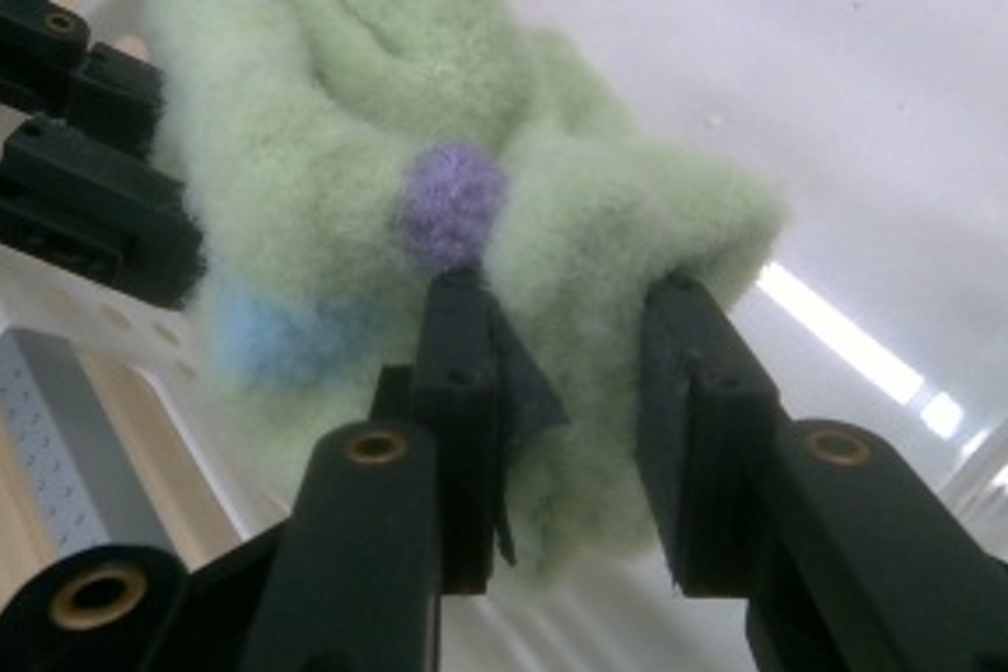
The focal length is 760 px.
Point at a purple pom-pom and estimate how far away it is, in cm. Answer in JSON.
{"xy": [456, 180], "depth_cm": 8.7}
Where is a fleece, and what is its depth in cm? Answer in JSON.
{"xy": [400, 141], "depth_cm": 9.3}
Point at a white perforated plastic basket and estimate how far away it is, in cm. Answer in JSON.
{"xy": [925, 29], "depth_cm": 19.0}
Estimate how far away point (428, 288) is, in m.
0.086
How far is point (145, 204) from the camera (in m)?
0.103
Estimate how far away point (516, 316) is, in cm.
8.6
